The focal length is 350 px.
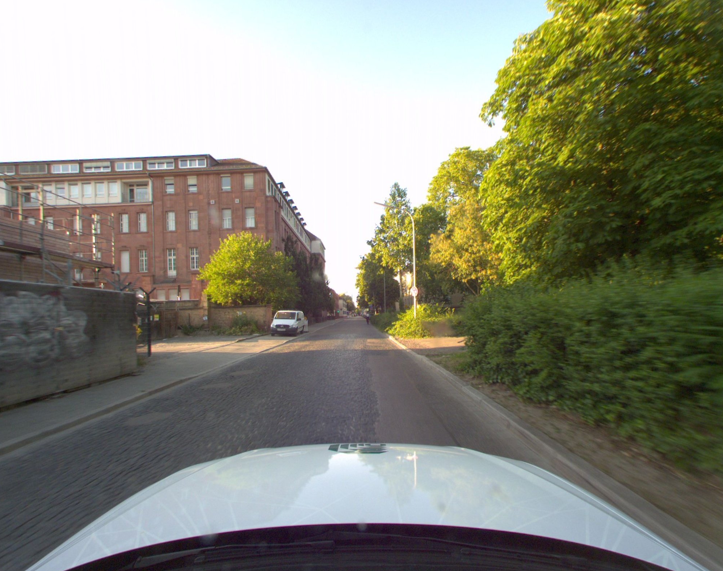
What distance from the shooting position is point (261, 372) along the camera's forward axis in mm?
9116

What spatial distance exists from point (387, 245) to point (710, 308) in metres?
37.0

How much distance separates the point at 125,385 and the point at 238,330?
63.3 ft

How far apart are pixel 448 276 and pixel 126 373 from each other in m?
25.9

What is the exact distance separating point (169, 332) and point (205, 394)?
73.9 ft

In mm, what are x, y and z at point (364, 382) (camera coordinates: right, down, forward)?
(57, 2034, 7290)

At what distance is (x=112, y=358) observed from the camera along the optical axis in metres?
8.09

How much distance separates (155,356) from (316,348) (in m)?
6.27

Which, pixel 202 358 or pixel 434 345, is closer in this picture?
pixel 202 358

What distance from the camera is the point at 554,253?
967 centimetres

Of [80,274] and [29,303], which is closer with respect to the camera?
[29,303]

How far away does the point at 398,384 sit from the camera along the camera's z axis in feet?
23.3

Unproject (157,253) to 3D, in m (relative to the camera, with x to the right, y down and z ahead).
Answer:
(-23.10, -3.44, 39.33)

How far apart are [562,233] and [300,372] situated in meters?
8.55

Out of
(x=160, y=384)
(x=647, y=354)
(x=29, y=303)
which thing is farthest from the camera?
(x=160, y=384)

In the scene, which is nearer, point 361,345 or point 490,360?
point 490,360

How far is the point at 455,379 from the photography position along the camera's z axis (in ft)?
23.0

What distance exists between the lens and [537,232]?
12.3 metres

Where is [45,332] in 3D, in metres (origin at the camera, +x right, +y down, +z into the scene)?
(-5.91, 0.87, 6.35)

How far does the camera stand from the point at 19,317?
19.4 feet

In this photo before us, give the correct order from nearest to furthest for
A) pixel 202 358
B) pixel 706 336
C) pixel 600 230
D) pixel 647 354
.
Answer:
1. pixel 706 336
2. pixel 647 354
3. pixel 600 230
4. pixel 202 358

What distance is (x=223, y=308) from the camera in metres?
27.8

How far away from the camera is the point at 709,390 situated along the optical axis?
309cm
